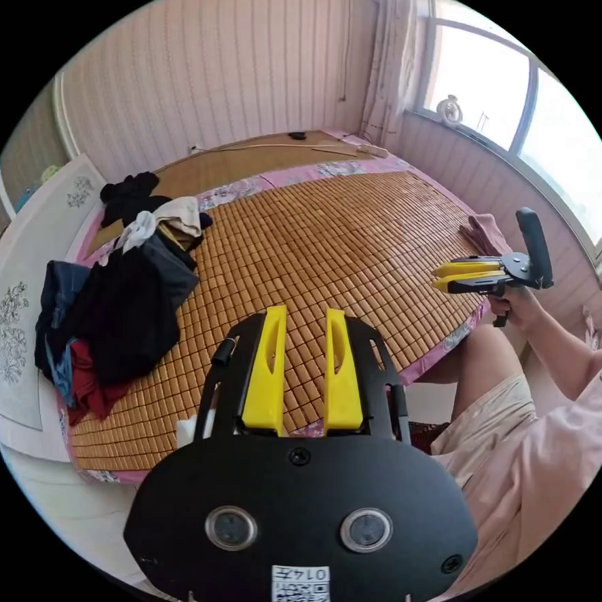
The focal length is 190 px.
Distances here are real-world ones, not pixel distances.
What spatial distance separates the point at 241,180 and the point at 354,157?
0.817 m

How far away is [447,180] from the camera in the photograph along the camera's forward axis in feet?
4.087

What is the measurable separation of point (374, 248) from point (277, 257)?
33.7cm

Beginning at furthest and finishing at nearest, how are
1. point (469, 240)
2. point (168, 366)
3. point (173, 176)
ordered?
point (173, 176) > point (469, 240) > point (168, 366)

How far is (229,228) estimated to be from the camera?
2.242ft

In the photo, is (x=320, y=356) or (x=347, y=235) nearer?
(x=320, y=356)

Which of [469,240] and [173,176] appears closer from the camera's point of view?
[469,240]

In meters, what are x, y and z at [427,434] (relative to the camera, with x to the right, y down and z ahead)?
(0.347, 0.365, 0.370)

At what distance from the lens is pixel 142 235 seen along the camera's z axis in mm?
437

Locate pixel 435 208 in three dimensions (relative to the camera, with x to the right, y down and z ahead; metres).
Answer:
(0.732, -0.513, 0.816)

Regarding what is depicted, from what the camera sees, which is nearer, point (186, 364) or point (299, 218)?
point (186, 364)

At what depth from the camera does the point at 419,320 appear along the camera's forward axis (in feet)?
1.592

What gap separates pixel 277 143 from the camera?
1.243 meters

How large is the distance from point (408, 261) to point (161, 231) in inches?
34.54

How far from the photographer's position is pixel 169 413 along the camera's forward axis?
354 mm

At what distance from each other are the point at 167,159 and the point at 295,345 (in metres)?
1.959

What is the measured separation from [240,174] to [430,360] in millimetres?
1271

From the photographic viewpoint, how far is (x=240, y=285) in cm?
54.6

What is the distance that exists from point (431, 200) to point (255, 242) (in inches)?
40.13

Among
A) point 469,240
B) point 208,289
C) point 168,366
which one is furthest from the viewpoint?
point 469,240

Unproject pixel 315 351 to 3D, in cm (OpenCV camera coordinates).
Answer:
(3.4, 12.0, 44.5)

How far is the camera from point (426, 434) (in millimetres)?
374

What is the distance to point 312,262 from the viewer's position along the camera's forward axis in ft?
1.939
